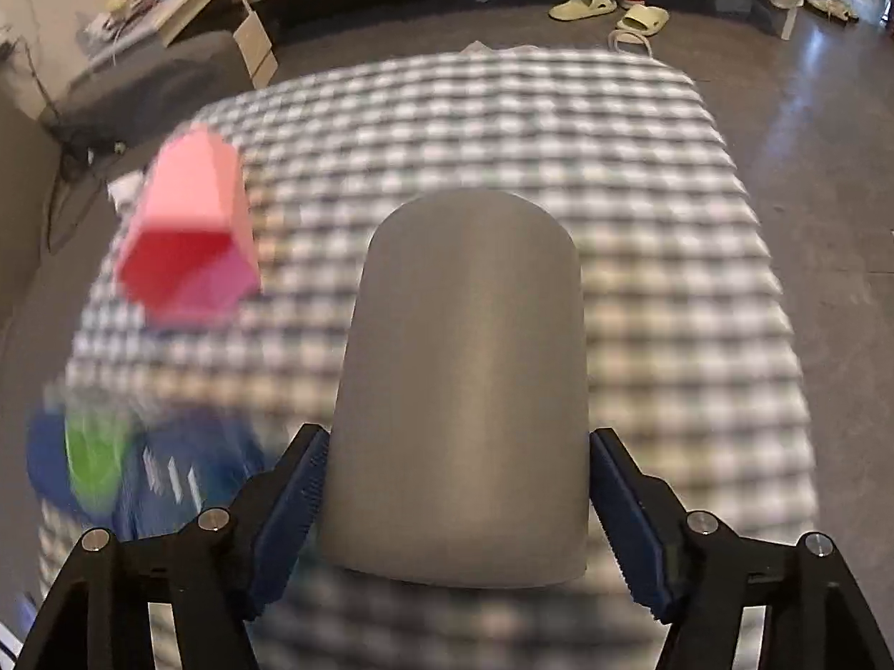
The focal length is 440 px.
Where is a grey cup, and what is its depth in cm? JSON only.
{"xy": [464, 388], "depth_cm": 9.6}
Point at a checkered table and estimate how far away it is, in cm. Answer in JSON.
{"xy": [637, 180], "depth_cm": 19.3}
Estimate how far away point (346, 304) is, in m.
0.19
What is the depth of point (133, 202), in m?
0.26
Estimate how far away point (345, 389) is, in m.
0.11
